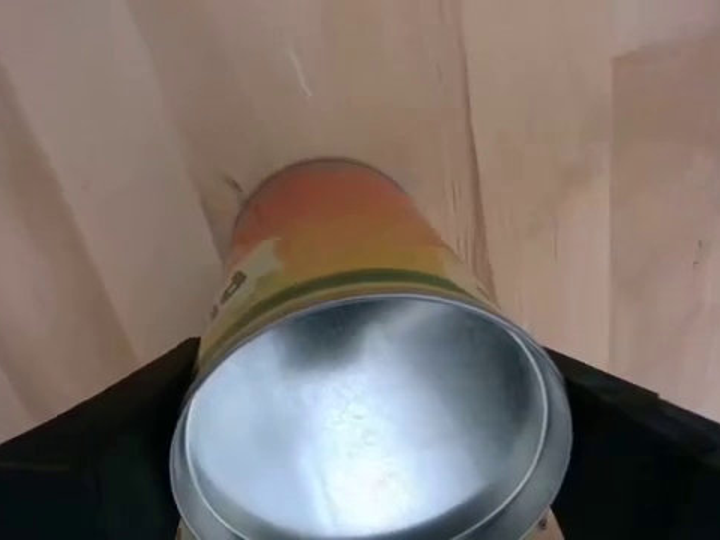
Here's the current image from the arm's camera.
Find the distance between the spot at pixel (36, 308) and the camera. (in mm) Spell it out.
one hundred sixty-one millimetres

What's nearer the camera in this picture, the spot at pixel (53, 95) or the orange-and-green-labelled can seen at (366, 405)?
the orange-and-green-labelled can seen at (366, 405)

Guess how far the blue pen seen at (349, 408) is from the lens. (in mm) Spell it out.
can't see any blue pen

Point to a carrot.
carrot not visible

What distance separates the spot at pixel (384, 311) from the camera? (in mm) Spell it out.
eighty-two millimetres

